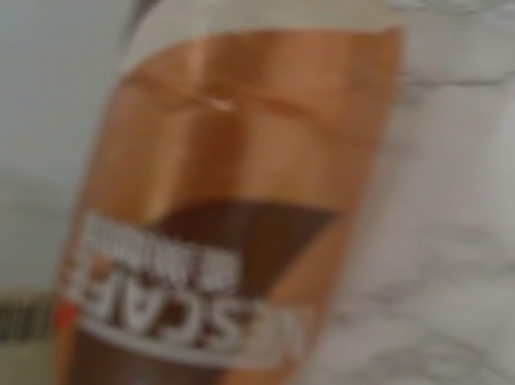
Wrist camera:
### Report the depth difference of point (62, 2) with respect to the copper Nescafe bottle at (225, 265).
9.1 centimetres behind.

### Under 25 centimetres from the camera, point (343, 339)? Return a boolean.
True

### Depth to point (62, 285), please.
I'd estimate 12.2 centimetres.

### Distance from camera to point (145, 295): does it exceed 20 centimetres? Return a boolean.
False

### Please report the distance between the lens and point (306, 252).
About 11.7 centimetres.

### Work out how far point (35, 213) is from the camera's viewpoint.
I'd estimate 15.1 centimetres.

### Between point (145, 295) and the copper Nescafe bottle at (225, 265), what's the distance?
Best guess: 1.5 centimetres.

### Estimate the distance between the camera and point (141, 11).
Estimated at 12.1 centimetres.

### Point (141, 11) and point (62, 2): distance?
Estimated: 9.4 centimetres.

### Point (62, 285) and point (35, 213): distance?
Around 3.5 centimetres, point to point.

